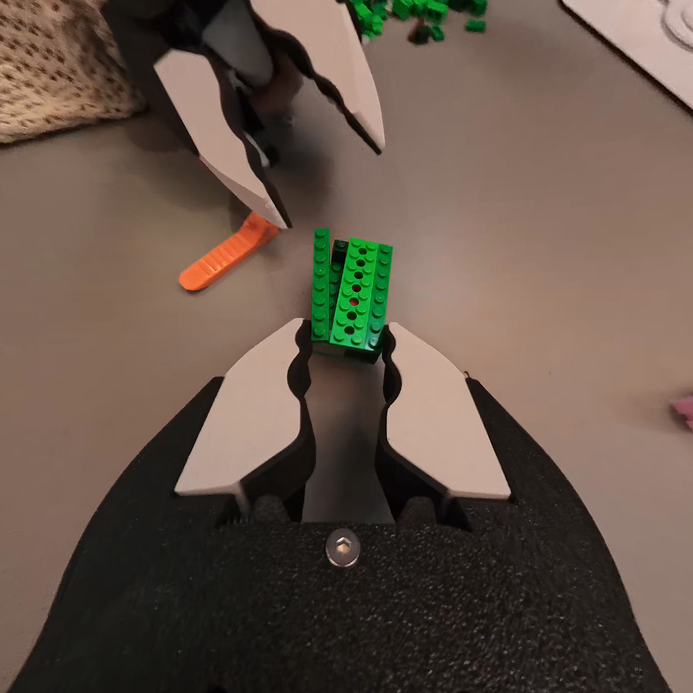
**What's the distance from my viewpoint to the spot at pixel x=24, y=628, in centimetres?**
That's 12.7 centimetres.

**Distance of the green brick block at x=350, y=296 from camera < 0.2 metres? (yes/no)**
yes

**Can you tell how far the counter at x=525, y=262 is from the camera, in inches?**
Approximately 7.1 inches.

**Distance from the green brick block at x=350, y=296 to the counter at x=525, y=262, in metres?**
0.120 metres or so.

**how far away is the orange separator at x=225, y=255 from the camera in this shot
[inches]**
About 7.1 inches from the camera.

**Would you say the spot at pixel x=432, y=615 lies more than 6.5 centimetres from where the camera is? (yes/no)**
no

